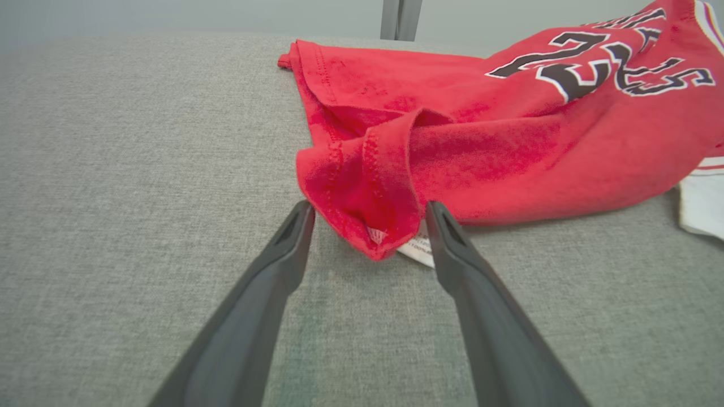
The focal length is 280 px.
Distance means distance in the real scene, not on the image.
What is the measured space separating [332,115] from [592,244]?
6.51 inches

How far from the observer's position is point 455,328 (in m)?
0.113

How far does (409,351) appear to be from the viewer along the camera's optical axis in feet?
0.350

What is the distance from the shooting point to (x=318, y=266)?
124mm

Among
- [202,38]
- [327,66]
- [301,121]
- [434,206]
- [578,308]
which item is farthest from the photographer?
[202,38]

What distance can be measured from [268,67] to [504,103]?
0.627 ft

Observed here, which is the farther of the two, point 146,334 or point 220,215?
point 220,215

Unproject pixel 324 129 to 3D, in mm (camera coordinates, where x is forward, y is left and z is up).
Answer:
(177, 25, 40)

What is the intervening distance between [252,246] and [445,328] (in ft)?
0.304

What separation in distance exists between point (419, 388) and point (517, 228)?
9.2cm

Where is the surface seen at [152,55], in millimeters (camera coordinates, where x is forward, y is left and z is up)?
(247, 197, 128)

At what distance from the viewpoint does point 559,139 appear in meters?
0.158

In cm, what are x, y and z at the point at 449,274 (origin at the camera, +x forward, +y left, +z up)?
(8.1, -2.6, -2.5)

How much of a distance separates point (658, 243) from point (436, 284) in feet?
0.435

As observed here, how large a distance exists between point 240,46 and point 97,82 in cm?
12.4

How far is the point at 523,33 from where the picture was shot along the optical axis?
1.999 feet

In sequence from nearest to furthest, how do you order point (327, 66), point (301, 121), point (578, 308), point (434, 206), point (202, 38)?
1. point (434, 206)
2. point (578, 308)
3. point (301, 121)
4. point (327, 66)
5. point (202, 38)

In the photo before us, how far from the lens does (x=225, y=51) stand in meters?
0.259

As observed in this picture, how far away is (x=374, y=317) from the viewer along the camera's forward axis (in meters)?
0.113

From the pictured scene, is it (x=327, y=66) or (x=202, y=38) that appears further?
(x=202, y=38)

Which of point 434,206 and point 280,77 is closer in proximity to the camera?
point 434,206

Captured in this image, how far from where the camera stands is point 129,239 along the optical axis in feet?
0.408

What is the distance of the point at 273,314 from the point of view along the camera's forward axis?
0.070 metres
